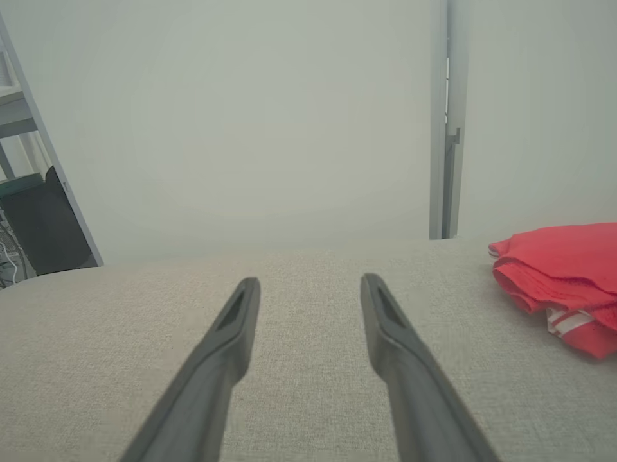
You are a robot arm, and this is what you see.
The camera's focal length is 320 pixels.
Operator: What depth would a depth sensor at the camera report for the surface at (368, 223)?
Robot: 79.7 centimetres
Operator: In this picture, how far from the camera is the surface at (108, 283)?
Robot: 50.0 centimetres
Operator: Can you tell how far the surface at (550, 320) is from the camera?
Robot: 25.9 centimetres
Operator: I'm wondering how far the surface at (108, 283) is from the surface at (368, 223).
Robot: 56.6 centimetres
